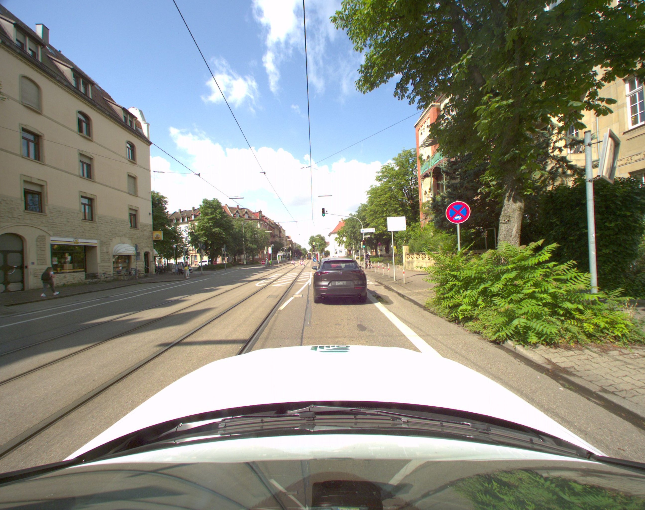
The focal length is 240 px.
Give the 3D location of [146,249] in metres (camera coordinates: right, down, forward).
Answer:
(-20.01, -0.44, 26.80)

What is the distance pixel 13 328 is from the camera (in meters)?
6.77

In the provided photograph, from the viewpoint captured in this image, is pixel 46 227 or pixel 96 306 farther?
pixel 46 227

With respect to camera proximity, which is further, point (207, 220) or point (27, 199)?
point (207, 220)

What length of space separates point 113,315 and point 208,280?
1343 cm

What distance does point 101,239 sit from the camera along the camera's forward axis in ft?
69.2

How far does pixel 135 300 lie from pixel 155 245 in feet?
85.7

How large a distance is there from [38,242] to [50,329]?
16.0 metres

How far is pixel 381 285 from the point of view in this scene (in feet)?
41.7

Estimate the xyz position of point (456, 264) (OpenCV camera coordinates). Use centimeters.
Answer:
(304, 24, 565)

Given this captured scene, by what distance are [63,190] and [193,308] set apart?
773 inches

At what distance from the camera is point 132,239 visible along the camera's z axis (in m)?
24.6

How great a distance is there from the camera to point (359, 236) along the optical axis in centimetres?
4538

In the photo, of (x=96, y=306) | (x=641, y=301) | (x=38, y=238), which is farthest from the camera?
(x=38, y=238)

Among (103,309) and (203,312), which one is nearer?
(203,312)

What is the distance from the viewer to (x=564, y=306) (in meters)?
4.11

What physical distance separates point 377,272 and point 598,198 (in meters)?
14.2

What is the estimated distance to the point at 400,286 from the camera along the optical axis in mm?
11353

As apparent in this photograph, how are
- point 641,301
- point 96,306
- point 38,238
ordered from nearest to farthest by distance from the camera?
point 641,301
point 96,306
point 38,238

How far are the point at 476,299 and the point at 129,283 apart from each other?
24701 millimetres

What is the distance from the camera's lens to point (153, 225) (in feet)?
109

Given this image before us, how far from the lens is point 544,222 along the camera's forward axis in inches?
286

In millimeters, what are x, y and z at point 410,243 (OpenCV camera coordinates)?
(6413, -727, 18537)
